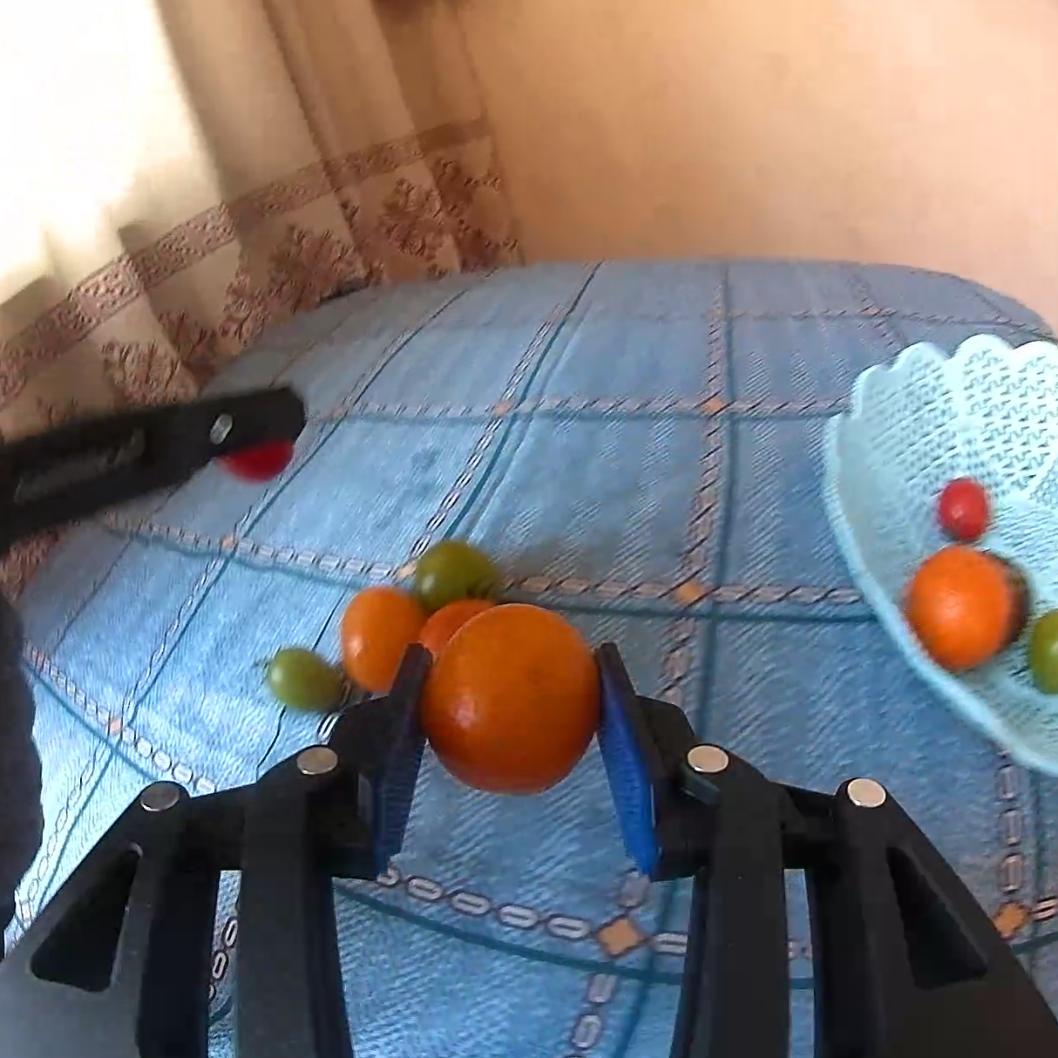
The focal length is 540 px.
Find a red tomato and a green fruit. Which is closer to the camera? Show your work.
Red tomato: pixel (259, 464), depth ≈ 15.9 cm
Green fruit: pixel (452, 570), depth ≈ 20.5 cm
Depths: 15.9 < 20.5
Answer: red tomato
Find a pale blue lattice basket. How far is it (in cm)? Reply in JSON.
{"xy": [932, 409], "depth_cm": 18.7}
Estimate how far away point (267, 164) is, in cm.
53.6
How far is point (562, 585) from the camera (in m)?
0.22
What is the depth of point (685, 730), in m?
0.08
